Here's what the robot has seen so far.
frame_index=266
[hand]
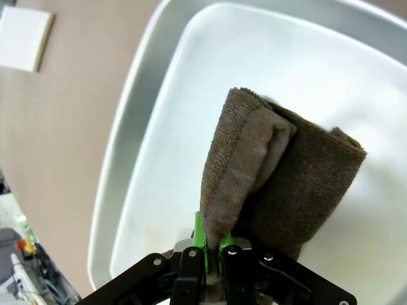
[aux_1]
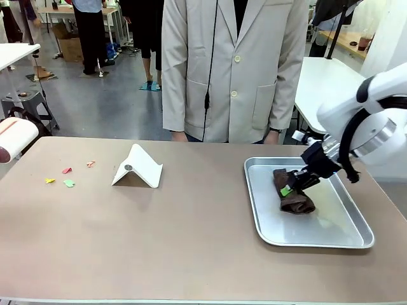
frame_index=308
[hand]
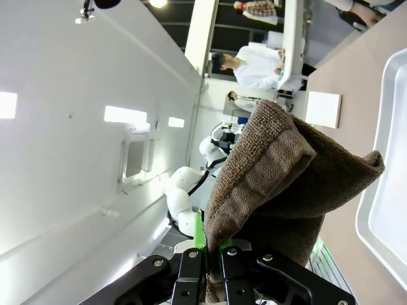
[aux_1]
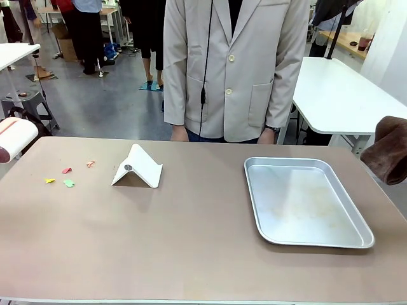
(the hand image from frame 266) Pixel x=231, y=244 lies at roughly 103 mm from the camera.
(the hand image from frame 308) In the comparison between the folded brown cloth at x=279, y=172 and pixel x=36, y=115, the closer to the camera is the folded brown cloth at x=279, y=172.
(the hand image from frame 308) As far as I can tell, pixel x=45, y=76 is 1473 mm from the camera.
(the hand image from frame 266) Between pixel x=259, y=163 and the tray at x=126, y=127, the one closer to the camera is pixel x=259, y=163.
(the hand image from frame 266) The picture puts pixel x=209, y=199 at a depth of 115 mm.
